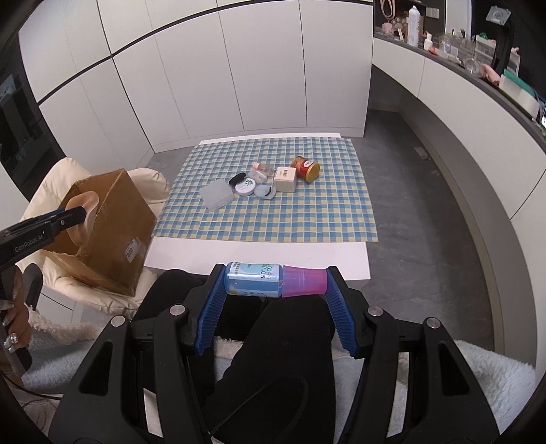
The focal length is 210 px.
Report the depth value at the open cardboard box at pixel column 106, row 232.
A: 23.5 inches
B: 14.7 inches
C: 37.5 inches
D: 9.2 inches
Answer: B
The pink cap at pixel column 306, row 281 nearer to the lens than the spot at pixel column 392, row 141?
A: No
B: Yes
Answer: B
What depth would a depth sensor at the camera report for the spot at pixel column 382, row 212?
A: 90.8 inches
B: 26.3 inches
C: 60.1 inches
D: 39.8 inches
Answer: D
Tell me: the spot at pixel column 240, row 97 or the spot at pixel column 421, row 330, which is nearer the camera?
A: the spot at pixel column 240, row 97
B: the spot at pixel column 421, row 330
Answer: B
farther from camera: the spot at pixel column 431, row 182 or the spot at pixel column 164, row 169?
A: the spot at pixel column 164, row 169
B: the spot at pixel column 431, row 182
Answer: A
